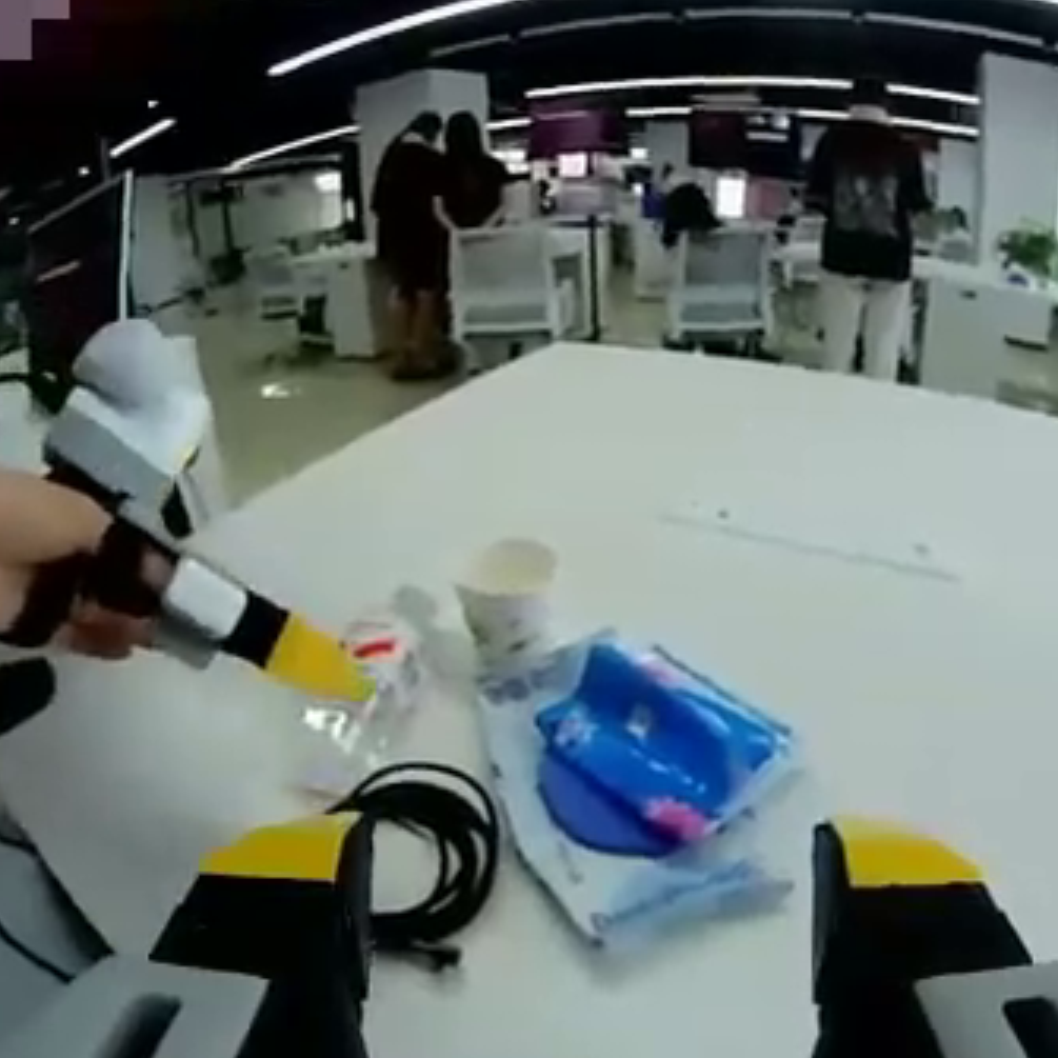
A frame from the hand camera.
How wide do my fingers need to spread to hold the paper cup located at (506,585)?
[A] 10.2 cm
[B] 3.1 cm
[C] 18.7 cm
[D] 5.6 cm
D
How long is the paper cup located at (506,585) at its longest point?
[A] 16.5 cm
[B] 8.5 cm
B
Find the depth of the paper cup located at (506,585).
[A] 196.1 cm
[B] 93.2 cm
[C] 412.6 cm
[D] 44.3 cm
D
